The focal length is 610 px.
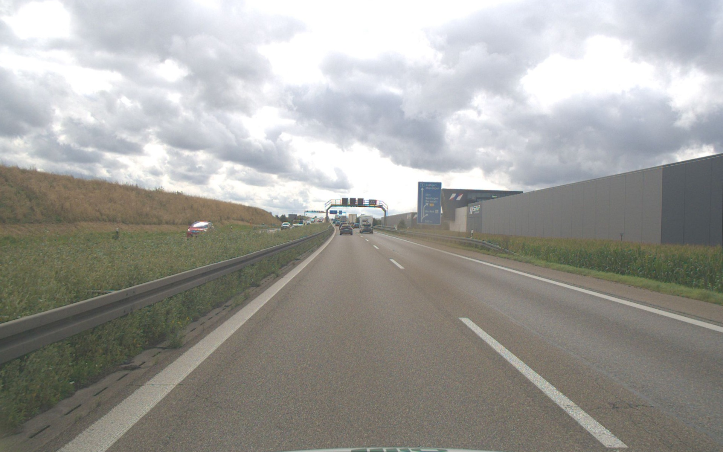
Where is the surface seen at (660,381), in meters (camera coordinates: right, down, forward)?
(2.96, 1.53, 6.15)

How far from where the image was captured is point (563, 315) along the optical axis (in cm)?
1058

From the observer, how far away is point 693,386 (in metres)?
5.97

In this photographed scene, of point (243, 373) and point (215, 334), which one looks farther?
point (215, 334)

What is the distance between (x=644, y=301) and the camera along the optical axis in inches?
509

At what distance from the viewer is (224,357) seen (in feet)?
23.4

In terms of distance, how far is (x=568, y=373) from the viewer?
253 inches

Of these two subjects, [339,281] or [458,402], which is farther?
[339,281]

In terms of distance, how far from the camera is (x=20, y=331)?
4.71m

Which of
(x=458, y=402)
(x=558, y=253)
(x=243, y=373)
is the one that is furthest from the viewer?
(x=558, y=253)

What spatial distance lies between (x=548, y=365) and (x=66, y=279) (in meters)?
5.29

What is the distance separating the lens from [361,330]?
356 inches

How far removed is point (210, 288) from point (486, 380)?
6297 millimetres

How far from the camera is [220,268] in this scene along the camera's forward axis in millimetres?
12083

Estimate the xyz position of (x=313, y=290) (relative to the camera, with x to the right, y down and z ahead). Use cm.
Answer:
(-128, 154, 1438)

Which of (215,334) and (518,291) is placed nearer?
(215,334)

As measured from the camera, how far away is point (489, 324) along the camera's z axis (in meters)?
9.63

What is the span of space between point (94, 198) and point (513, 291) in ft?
180

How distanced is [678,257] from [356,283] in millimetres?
19403

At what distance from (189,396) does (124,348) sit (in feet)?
5.49

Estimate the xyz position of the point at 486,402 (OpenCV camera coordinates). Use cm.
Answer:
(105, 151, 535)

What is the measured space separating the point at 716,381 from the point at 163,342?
6472mm

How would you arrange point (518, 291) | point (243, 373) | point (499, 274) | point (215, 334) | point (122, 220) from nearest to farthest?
point (243, 373) < point (215, 334) < point (518, 291) < point (499, 274) < point (122, 220)
